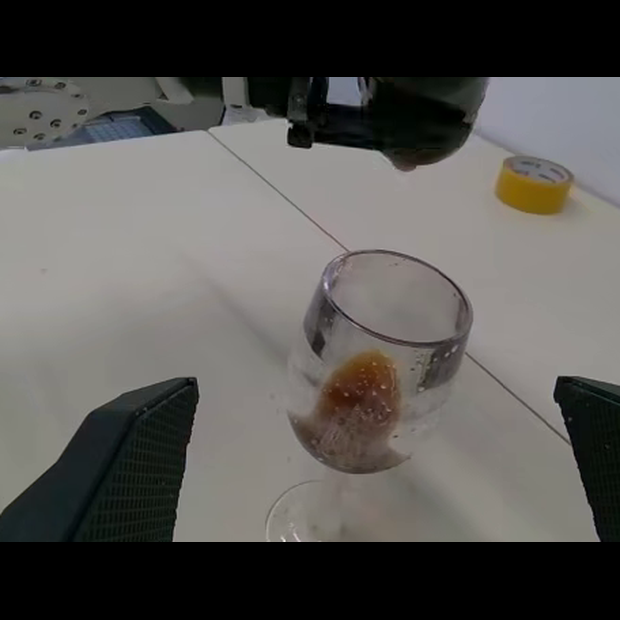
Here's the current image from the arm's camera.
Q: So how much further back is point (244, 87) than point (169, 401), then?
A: 0.152 metres
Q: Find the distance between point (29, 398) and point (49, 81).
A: 0.213 metres
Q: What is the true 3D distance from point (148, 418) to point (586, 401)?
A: 0.073 metres
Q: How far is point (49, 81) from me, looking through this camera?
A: 0.246 metres
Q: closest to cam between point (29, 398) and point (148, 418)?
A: point (148, 418)
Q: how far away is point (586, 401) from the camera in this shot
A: 0.091 metres
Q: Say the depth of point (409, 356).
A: 0.181 metres
